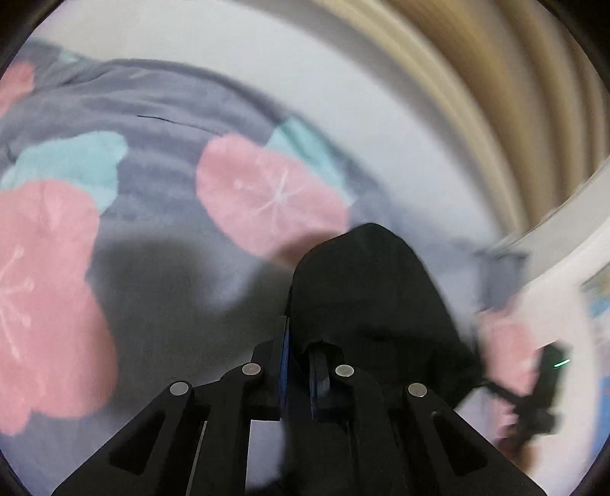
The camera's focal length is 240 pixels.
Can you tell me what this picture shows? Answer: A black gripper is holding a piece of black fabric over a grey cloth printed with pink and light blue flowers, with another dark device blurred at the right.
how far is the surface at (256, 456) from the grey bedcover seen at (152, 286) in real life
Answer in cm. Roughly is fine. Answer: 14
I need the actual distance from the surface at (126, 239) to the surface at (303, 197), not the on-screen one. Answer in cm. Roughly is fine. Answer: 19
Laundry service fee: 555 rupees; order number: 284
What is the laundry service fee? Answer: The laundry service fee is 555 rupees.
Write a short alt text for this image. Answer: Black gripper pinching dark fabric above a grey floral bedcover.
